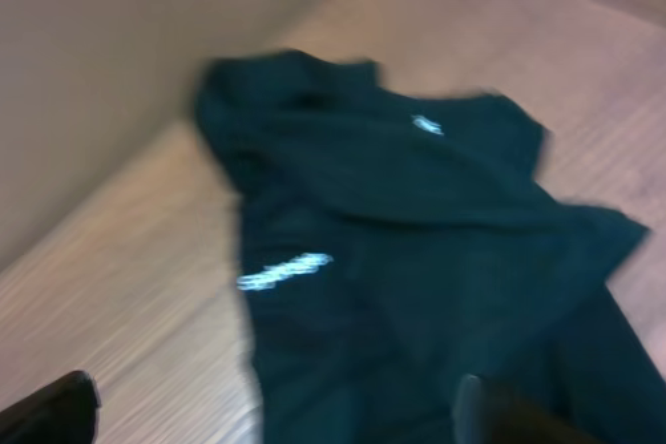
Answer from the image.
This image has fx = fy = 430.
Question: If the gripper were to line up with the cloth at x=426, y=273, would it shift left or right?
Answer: right

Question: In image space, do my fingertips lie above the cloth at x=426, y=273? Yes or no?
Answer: no

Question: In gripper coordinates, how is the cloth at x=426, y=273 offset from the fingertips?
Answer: right by 3.6 inches, down by 2.3 inches, forward by 6.3 inches

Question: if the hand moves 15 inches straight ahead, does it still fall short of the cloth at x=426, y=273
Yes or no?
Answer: no

